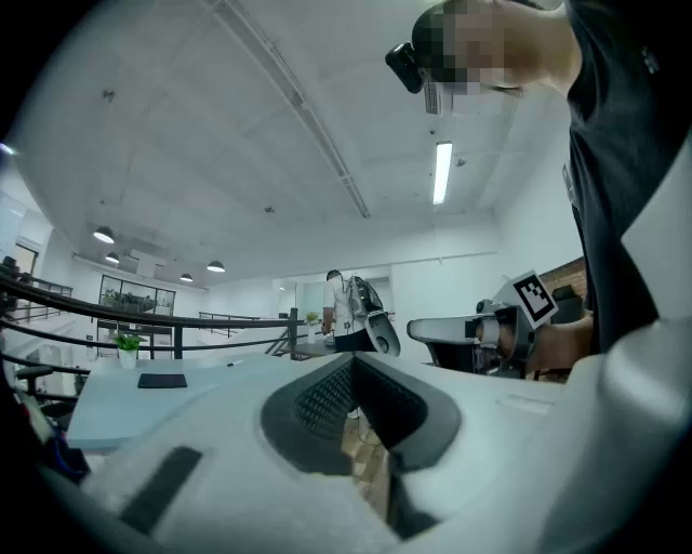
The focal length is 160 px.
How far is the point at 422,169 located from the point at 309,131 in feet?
6.334

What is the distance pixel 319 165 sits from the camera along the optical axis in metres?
2.557

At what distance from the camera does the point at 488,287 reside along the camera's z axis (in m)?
2.766

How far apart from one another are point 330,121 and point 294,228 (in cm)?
308.0

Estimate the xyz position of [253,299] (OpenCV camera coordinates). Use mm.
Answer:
(-3111, 828, 4738)

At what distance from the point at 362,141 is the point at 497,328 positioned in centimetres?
275.7

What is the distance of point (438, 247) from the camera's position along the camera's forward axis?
3.191 metres

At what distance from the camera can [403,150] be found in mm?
2144

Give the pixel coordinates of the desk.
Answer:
[119,398]

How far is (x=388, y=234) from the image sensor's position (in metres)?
3.600

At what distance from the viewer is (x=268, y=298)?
4.630m

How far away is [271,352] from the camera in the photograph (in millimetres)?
3230

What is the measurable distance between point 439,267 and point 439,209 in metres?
1.290

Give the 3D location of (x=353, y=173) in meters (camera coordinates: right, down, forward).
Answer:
(0.034, -1.705, 2.542)

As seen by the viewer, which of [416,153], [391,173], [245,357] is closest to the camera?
[245,357]

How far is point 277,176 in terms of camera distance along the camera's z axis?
8.954ft

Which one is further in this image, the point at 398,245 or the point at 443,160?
the point at 398,245
